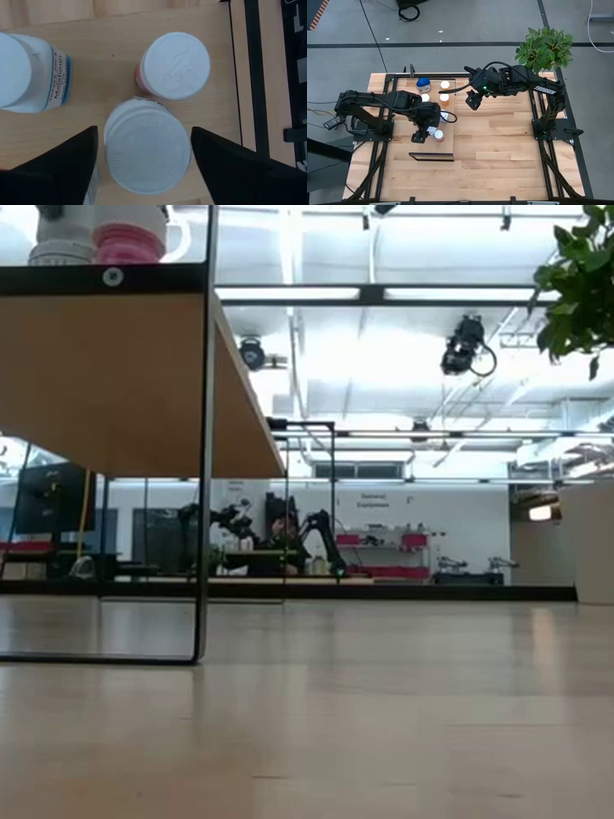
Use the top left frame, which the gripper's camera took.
What's the spacing between the jaw tips and the white-labelled bottle near x=5, y=72?
88 mm
How big is the gap between the gripper tips and the pink bottle near x=176, y=64?
46 mm
How far off are the gripper fingertips from the wide white bottle near x=146, y=144?
17 mm
